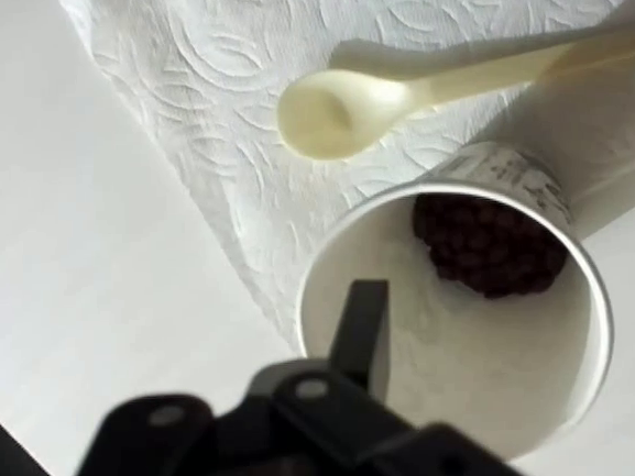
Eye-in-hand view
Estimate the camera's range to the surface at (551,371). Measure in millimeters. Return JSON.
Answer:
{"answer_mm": 250}
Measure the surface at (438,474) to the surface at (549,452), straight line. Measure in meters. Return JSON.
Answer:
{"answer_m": 0.289}
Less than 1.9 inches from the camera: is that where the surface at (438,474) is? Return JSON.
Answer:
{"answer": false}
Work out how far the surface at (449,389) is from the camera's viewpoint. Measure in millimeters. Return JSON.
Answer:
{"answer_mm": 266}
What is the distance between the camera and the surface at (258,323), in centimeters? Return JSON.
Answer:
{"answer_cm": 38.1}
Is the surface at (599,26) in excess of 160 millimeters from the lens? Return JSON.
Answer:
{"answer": true}
